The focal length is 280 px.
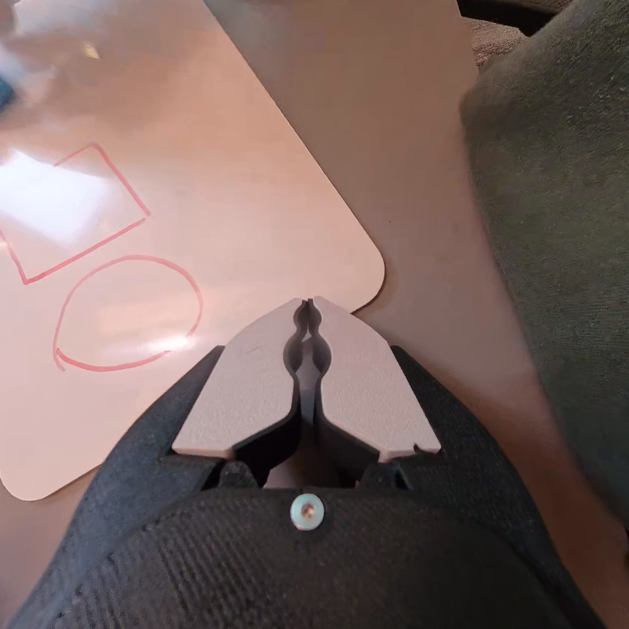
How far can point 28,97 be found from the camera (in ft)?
0.628

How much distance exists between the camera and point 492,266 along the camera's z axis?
5.88 inches

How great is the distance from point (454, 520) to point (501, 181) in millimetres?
157

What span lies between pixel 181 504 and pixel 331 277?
122 mm

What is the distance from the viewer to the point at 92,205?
0.172 m

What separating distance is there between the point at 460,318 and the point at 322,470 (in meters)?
0.103

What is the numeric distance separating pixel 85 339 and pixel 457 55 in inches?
10.92

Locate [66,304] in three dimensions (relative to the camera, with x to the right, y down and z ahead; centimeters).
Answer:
(-14.5, -0.5, 16.0)

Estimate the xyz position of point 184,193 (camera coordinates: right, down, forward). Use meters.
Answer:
(-0.079, -0.073, 0.169)

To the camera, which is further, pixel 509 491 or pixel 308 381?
pixel 308 381

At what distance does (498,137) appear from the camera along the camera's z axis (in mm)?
144

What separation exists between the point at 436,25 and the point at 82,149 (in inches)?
9.37

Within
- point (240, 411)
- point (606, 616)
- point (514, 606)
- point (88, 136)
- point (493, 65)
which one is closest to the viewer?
point (514, 606)

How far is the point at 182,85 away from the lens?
0.606 feet

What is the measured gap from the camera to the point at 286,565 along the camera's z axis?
42 mm

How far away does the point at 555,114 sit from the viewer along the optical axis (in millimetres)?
120

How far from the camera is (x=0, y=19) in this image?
0.534ft

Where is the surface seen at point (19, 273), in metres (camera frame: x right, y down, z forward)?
(-0.178, -0.024, 0.166)

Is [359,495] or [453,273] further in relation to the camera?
[453,273]

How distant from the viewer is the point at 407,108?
0.562 ft

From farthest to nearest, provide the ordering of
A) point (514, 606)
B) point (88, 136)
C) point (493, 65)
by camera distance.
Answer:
point (88, 136)
point (493, 65)
point (514, 606)

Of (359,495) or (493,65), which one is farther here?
(493,65)
